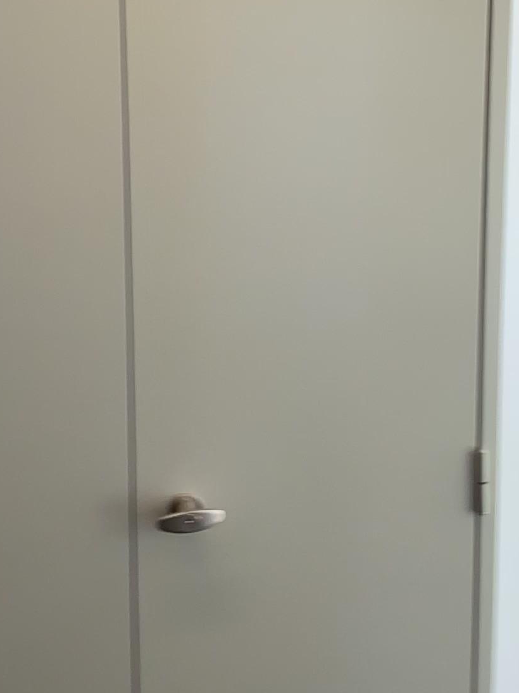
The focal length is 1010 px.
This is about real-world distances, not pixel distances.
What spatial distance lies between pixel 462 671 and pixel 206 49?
0.92 metres

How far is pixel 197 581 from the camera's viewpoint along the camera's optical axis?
134 cm

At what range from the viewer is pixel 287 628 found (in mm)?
1384

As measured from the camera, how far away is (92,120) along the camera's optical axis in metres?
1.18

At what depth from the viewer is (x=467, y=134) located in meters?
1.29

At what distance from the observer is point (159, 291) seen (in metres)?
1.24

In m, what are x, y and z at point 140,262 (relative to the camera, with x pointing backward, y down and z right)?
(-1.23, -0.10, -0.14)

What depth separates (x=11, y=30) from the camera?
3.71 ft

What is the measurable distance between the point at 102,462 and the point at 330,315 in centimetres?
34

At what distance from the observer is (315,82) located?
4.03 ft

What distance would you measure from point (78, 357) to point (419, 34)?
1.92ft

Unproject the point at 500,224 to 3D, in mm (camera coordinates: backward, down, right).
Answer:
(-1367, -166, 330)

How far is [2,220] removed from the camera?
1.18 meters

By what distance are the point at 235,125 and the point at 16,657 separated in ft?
2.32

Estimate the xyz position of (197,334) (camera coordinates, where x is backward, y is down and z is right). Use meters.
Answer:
(-1.26, -0.02, -0.08)

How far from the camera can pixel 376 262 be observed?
4.26ft
